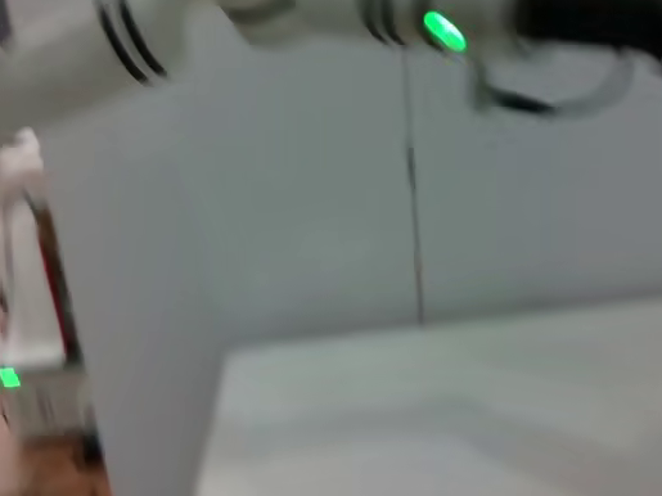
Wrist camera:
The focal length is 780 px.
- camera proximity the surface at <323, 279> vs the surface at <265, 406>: the surface at <265, 406>
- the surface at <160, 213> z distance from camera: 33 inches
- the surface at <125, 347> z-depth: 34 inches
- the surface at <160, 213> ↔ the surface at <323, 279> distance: 7 inches
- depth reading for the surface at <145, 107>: 32 inches
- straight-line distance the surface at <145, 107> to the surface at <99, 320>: 9 inches
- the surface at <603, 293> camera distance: 35 inches
